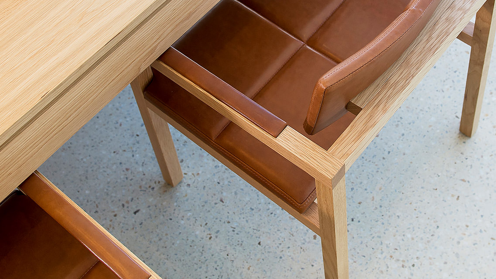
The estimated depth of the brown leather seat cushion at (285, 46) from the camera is 174.7 cm.
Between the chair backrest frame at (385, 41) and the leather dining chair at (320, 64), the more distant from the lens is the leather dining chair.
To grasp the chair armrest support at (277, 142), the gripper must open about 4.7 cm.
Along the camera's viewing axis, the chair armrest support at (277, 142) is 147.4 cm out.
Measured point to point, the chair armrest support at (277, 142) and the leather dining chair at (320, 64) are 30.0 cm apart.
